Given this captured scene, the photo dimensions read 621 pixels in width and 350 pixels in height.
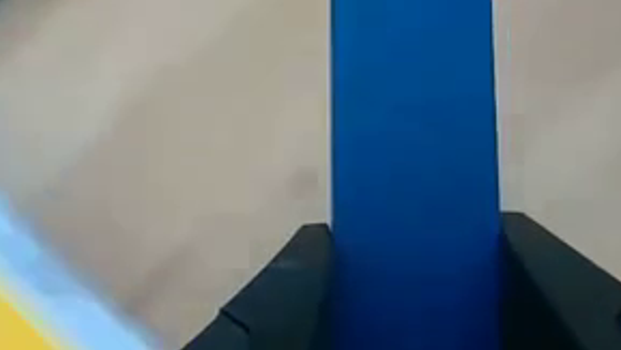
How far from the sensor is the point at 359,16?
0.325 feet

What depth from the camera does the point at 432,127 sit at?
0.097m

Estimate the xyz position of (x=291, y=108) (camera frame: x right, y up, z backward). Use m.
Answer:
(-0.006, 0.021, -0.223)

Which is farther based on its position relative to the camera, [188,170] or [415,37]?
[188,170]

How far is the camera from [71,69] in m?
0.237

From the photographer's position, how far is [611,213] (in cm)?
20.4

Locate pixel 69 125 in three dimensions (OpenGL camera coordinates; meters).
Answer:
(-0.080, 0.017, -0.233)

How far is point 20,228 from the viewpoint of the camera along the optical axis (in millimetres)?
229

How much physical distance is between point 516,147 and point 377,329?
13.4 centimetres

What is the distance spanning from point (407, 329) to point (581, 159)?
13.7 centimetres

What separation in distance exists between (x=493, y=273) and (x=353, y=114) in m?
0.029

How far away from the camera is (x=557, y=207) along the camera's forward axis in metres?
0.207

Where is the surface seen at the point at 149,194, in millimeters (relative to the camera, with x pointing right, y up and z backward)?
(-52, -6, -226)

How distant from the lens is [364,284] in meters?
0.093

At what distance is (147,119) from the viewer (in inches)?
9.05

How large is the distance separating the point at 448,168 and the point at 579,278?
0.023 meters

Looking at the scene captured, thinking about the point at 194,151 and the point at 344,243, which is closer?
the point at 344,243

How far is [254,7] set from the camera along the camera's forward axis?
0.231 metres

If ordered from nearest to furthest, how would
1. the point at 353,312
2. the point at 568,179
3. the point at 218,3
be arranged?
the point at 353,312, the point at 568,179, the point at 218,3

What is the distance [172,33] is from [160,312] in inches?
3.60

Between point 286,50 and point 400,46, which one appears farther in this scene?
point 286,50

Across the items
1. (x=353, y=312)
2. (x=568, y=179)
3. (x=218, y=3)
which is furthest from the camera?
(x=218, y=3)

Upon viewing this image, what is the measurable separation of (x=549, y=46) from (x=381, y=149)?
14.0 centimetres
